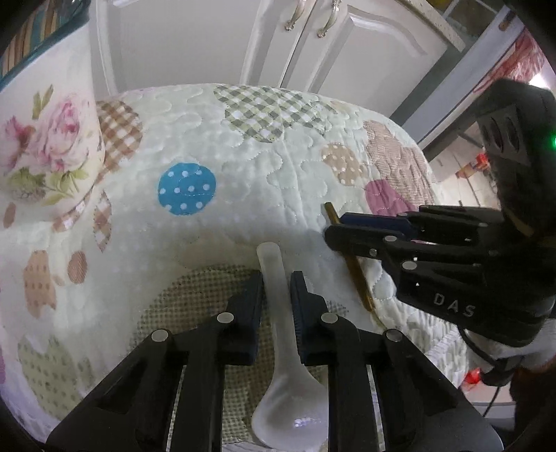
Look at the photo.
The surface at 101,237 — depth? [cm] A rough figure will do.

~10 centimeters

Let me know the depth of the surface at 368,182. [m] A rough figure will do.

~0.19 meters

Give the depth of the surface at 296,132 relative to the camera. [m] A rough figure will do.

~0.18 meters

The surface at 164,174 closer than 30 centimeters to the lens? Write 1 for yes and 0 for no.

1

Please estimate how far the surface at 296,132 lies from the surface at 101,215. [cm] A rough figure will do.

~17 centimeters

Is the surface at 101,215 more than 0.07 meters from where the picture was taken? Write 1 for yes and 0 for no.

1

